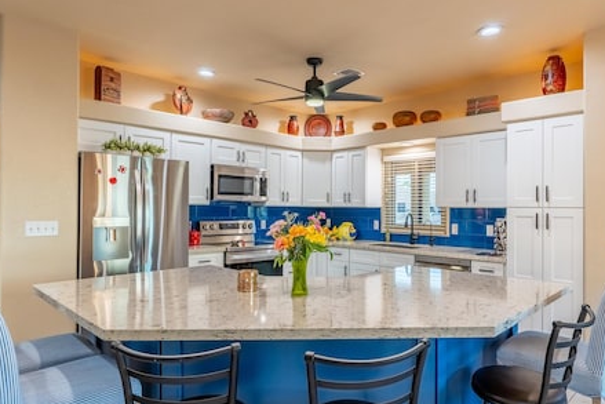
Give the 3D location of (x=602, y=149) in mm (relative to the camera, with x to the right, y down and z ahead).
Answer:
(2248, -392, 2966)

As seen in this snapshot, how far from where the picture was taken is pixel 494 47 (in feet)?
11.2

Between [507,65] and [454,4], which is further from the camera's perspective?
[507,65]

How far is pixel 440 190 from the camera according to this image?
4.42 m

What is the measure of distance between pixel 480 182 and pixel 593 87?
4.29 ft

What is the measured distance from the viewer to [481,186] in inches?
159

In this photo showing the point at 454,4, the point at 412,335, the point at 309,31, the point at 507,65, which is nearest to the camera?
the point at 412,335

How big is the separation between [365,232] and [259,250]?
5.03 feet

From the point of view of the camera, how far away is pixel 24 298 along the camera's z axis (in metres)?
3.27

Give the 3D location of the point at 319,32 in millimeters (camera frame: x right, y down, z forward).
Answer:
(137, -1310, 3246)

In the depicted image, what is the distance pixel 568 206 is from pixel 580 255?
395 millimetres

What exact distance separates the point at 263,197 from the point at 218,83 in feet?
4.55

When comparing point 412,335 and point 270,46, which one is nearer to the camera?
point 412,335

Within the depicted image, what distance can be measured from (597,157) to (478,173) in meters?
1.17

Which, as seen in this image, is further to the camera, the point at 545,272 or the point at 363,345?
the point at 545,272

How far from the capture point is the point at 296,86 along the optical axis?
4657 millimetres

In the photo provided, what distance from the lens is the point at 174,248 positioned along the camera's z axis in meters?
3.97

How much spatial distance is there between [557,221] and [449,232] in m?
1.52

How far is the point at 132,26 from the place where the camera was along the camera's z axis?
10.8 ft

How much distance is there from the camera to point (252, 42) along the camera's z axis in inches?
137

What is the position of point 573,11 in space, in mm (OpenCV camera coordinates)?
(1863, -1304, 2736)

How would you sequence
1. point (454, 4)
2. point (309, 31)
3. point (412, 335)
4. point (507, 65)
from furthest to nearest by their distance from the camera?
point (507, 65), point (309, 31), point (454, 4), point (412, 335)

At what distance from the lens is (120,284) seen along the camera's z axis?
2.41 metres
